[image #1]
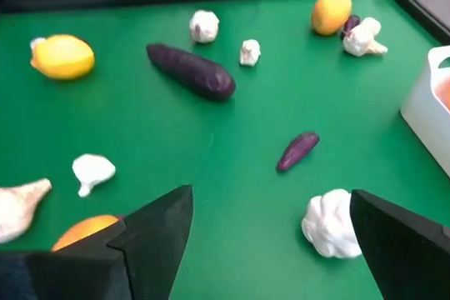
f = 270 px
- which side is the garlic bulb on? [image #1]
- left
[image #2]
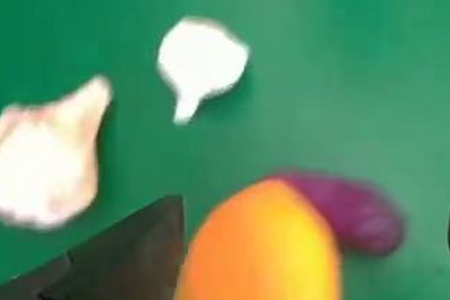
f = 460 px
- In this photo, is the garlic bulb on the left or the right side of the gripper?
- left
